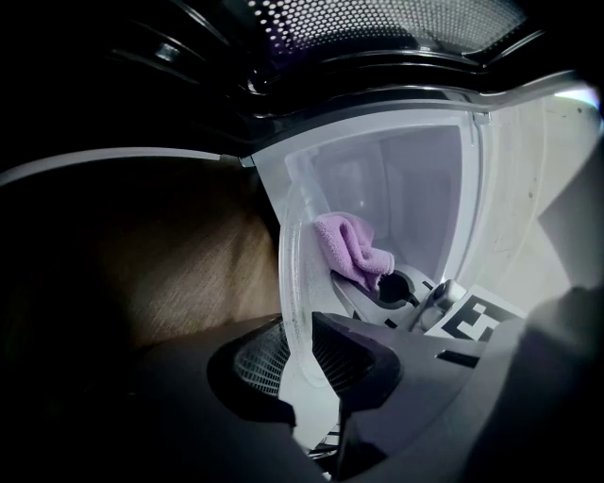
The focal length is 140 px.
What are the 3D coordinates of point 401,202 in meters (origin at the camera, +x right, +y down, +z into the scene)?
(0.239, -0.099, 0.293)

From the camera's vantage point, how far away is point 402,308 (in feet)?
0.379

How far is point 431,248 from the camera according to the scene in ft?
0.725

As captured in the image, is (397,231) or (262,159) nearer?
(262,159)

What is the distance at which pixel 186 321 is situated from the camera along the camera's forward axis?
61 mm

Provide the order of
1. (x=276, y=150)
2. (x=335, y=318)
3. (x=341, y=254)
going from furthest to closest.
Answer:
1. (x=341, y=254)
2. (x=276, y=150)
3. (x=335, y=318)

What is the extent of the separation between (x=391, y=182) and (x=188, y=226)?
400 millimetres

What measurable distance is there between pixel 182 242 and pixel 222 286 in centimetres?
4.1

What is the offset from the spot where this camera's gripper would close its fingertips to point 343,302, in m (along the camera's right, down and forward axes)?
(0.038, 0.011, 0.035)

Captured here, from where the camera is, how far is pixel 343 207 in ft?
1.302

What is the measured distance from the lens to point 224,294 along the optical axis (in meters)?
0.093

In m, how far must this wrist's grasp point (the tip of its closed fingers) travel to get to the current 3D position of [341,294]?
0.054

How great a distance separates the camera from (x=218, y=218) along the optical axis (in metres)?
0.099

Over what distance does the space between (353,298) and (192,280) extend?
0.142 metres

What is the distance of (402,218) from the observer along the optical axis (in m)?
0.306

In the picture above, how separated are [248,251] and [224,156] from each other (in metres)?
0.091

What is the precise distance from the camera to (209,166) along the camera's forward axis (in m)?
0.093

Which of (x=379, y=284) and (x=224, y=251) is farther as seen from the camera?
(x=379, y=284)

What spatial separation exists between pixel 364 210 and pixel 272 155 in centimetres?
33.7

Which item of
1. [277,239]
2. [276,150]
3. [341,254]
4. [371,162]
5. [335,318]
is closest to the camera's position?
[335,318]

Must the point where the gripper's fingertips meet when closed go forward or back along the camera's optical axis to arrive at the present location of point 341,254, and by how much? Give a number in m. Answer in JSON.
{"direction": "forward", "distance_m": 0.033}

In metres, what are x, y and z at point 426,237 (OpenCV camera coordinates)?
(0.250, -0.013, 0.233)

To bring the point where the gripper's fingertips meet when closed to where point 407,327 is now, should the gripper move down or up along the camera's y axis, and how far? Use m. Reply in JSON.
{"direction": "down", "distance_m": 0.022}

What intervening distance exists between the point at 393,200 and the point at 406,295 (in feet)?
0.945

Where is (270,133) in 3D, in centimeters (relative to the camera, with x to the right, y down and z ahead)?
(-2.1, -7.5, 8.1)

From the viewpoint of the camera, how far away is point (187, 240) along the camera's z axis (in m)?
0.072

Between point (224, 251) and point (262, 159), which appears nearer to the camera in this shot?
point (224, 251)
